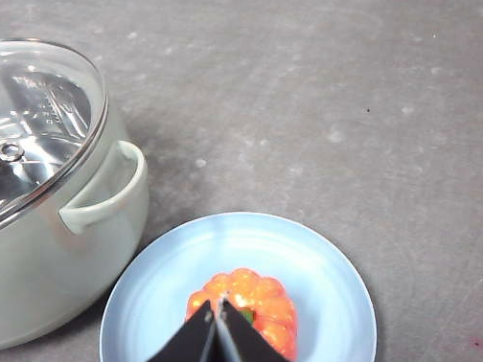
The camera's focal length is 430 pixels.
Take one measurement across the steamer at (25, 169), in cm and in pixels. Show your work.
Physical size ~ 25.2 cm
Edges: (25, 39), (25, 342)
Size in pixels = 342 - 39 = 303 px
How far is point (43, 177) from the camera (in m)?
0.434
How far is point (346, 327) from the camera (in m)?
0.324
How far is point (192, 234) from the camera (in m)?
0.380
